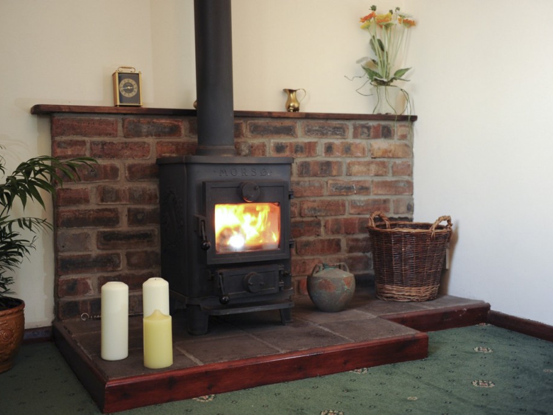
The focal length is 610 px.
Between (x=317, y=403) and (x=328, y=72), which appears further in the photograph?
(x=328, y=72)

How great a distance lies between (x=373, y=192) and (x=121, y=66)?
1.44 meters

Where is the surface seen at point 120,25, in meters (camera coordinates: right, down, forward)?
(-0.71, -0.83, 2.79)

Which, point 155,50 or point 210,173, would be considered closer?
point 210,173

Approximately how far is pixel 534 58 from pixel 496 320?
119 cm

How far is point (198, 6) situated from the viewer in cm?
258

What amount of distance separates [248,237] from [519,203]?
123 centimetres

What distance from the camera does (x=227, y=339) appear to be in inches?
91.1

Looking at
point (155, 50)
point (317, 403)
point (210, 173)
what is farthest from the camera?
point (155, 50)

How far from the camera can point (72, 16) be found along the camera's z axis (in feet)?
8.87

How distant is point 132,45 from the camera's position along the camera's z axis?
2.82 meters

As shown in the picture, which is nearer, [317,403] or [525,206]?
[317,403]

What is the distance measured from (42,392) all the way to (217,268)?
2.52 ft

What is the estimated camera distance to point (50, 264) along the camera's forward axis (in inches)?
106

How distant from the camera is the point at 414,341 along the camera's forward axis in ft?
7.69

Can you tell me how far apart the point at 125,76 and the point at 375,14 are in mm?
1368

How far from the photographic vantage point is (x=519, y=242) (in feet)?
9.03

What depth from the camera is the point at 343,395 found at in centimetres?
199

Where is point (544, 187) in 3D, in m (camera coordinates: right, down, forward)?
(1.14, -0.08, 2.63)

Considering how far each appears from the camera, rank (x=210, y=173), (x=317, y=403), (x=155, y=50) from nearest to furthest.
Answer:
(x=317, y=403)
(x=210, y=173)
(x=155, y=50)

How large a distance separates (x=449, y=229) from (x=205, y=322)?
1.29 m

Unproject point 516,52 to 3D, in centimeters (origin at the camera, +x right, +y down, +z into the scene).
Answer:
(108, -70, 276)

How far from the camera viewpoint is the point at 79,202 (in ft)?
8.69
